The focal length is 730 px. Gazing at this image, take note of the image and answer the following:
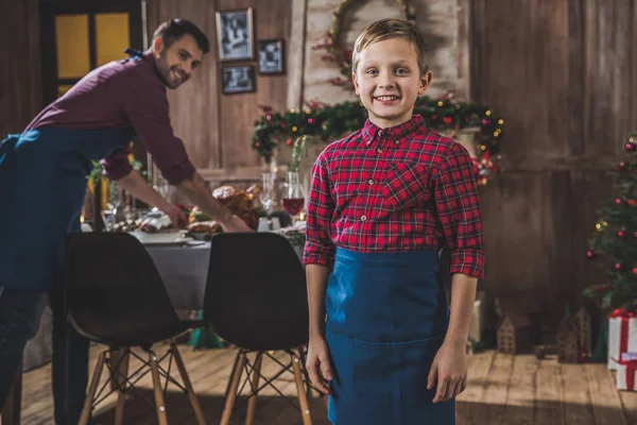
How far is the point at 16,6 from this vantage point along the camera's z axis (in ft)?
18.0

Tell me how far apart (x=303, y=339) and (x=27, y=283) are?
986 mm

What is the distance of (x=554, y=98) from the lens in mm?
4820

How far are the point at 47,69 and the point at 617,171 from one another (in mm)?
4141

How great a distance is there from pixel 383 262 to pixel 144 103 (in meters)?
1.66

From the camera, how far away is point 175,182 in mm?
2729

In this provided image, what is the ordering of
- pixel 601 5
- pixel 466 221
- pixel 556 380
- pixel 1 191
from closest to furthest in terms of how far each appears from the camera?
pixel 466 221 → pixel 1 191 → pixel 556 380 → pixel 601 5

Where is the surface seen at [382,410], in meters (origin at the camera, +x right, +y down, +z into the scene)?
(0.12, 0.36, 1.34)

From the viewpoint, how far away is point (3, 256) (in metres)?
2.54

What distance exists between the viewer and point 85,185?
276cm

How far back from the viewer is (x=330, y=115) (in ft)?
15.4

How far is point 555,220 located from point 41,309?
134 inches

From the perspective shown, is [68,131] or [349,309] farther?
[68,131]

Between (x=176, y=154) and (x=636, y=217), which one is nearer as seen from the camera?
(x=176, y=154)

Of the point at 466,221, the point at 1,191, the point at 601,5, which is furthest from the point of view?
the point at 601,5

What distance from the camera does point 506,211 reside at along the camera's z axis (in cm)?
492

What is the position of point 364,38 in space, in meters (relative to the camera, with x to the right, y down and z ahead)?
(0.08, -0.32, 1.33)

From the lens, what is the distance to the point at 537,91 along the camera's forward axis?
4.84m

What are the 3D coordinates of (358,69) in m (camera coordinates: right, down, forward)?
(0.07, -0.26, 1.34)

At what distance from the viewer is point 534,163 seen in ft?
15.9

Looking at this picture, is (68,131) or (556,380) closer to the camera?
(68,131)

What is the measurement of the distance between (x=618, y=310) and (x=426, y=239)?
9.32 feet

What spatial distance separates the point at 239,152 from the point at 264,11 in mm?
1034
